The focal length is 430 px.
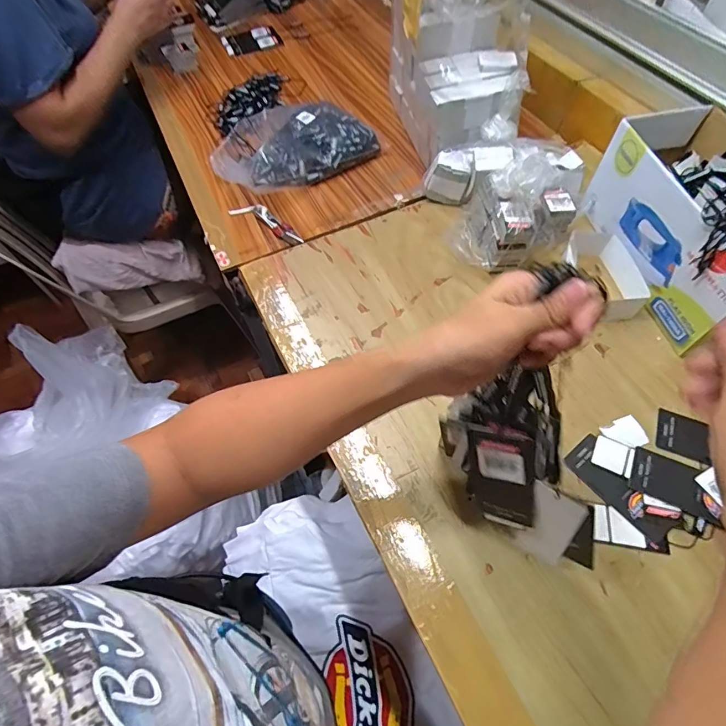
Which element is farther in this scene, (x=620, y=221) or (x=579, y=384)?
(x=620, y=221)

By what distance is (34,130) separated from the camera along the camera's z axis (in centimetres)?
73.1

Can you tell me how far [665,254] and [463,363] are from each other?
0.417m

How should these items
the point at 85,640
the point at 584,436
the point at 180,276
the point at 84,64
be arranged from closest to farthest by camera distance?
1. the point at 85,640
2. the point at 584,436
3. the point at 84,64
4. the point at 180,276

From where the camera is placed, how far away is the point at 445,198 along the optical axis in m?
0.647

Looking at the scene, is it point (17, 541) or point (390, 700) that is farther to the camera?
point (390, 700)

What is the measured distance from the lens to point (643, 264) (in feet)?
1.779

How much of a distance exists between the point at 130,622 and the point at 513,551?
0.324m

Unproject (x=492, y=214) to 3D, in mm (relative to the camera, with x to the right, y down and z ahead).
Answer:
(166, -189, 553)

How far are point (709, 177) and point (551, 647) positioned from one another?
491 mm

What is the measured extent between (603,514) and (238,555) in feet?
1.734

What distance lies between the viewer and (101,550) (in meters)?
0.253

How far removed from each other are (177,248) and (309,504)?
666mm

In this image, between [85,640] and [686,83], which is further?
[686,83]

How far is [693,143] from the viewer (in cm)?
57.7

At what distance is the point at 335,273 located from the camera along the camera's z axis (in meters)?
0.595

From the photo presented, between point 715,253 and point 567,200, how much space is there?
191 millimetres

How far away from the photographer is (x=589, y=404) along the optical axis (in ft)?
1.604

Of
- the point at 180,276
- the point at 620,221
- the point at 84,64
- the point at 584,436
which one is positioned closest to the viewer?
the point at 584,436

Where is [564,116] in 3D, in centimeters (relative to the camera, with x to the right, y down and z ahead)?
(35.0, -42.8, 74.9)

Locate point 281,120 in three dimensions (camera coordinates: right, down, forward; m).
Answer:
(-0.137, -0.408, 0.730)

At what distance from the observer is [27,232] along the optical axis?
99.8 centimetres

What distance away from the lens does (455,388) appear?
0.265 m
